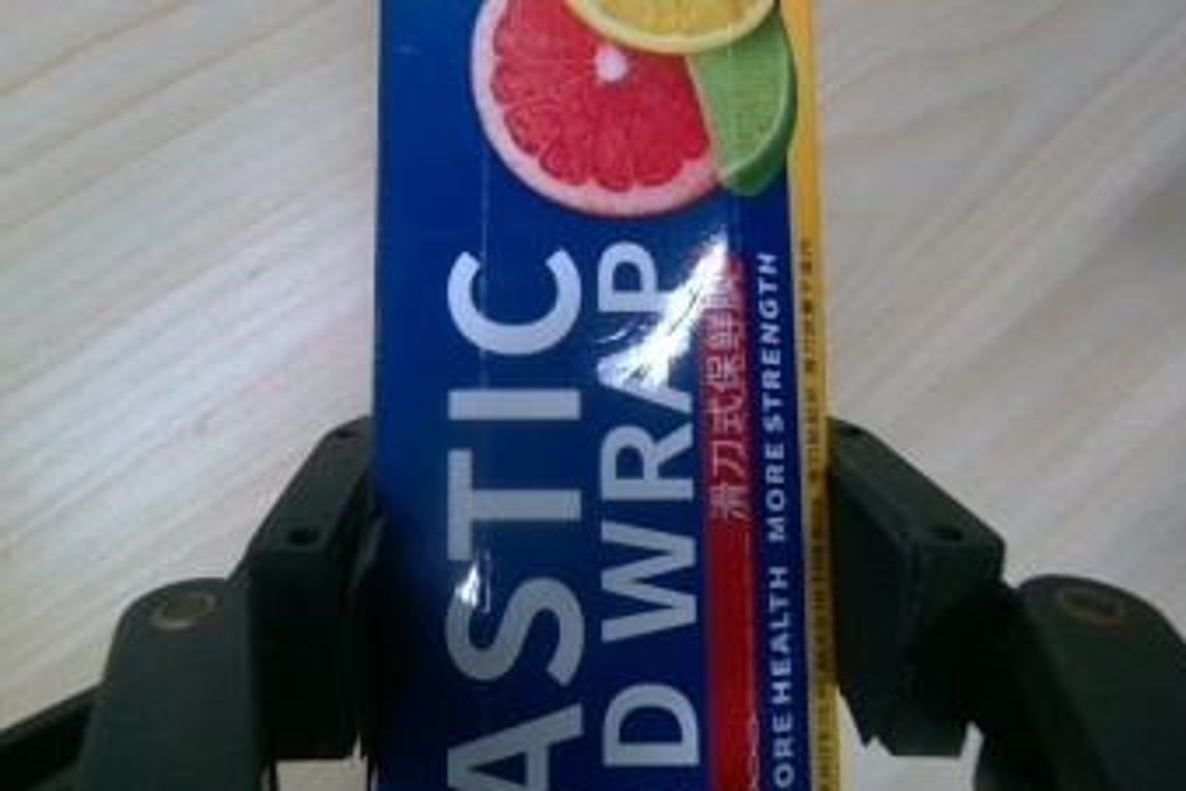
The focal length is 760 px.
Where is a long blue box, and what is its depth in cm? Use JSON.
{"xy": [589, 435], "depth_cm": 8.7}
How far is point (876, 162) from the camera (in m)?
0.194
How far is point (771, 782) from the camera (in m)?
0.083
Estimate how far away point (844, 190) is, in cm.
19.3
